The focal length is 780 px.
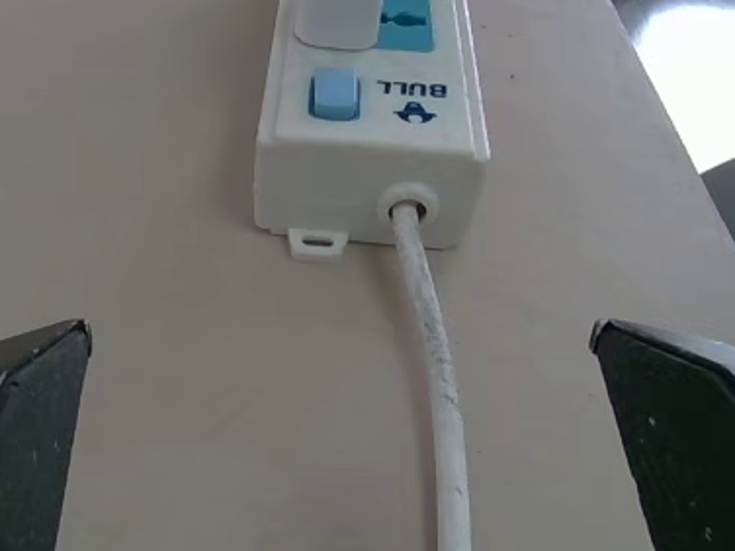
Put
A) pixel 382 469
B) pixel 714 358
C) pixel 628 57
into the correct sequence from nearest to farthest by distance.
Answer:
pixel 714 358 < pixel 382 469 < pixel 628 57

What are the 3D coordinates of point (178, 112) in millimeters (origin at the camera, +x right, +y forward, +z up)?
(-60, 243, 52)

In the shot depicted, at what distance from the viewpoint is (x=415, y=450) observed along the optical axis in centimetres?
17.3

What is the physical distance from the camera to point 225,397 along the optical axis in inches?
6.92

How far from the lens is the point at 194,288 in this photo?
7.73 inches

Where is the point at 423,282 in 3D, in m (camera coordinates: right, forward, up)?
(0.013, 0.190, -0.002)

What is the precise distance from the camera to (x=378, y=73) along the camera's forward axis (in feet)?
0.678

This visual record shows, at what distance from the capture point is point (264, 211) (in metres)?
0.203

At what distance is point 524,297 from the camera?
0.211 m

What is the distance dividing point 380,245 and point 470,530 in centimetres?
8.4

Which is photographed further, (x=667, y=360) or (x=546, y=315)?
(x=546, y=315)

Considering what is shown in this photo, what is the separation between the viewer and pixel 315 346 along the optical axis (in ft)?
0.622

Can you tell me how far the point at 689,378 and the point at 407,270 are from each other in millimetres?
110

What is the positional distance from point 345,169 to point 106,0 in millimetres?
153

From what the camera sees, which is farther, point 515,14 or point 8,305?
point 515,14

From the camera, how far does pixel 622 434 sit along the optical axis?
3.94 inches

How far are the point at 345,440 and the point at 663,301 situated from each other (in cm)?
9.9

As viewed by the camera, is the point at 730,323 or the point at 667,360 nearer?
the point at 667,360

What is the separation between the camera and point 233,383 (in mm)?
179

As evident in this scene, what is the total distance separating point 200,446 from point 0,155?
0.119 metres

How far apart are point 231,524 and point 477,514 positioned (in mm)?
52

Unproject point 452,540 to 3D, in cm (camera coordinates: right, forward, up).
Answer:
(1.7, 15.5, -5.2)

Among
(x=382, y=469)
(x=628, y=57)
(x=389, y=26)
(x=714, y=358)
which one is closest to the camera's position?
(x=714, y=358)
